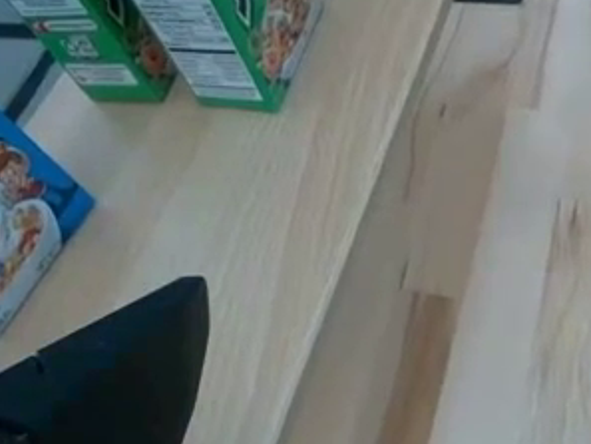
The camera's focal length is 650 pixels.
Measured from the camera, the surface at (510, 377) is 35.0 centimeters away.
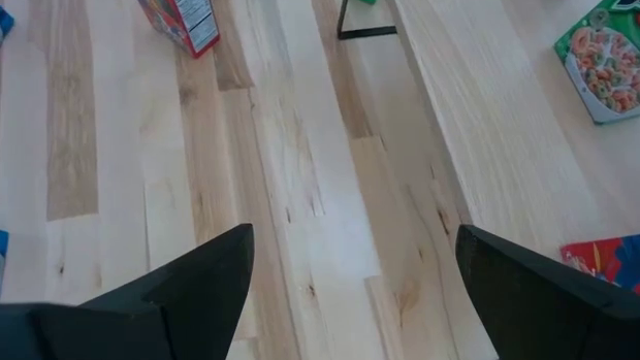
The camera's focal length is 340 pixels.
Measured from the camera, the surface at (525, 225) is 20.8 centimeters away.
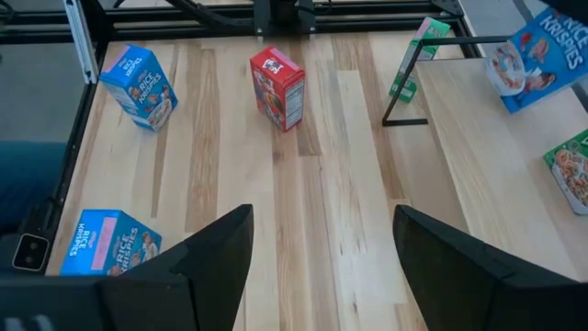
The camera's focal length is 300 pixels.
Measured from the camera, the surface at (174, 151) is 50.1 centimeters away.
